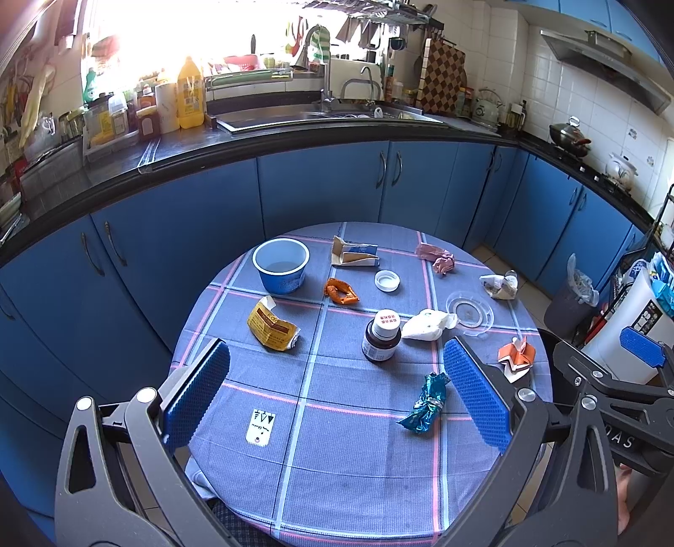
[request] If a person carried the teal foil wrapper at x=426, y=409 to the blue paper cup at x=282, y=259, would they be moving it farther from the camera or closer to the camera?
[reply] farther
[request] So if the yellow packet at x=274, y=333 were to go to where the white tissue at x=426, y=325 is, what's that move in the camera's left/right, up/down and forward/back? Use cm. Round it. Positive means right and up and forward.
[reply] (+20, +0, +2)
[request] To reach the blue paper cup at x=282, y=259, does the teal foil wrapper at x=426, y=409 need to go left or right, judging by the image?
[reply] left
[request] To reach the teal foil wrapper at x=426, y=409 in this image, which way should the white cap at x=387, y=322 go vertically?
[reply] down
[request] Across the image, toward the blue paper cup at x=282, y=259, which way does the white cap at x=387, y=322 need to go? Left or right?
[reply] left
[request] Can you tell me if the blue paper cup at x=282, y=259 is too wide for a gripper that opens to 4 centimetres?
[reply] yes
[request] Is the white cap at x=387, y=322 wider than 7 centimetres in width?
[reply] no
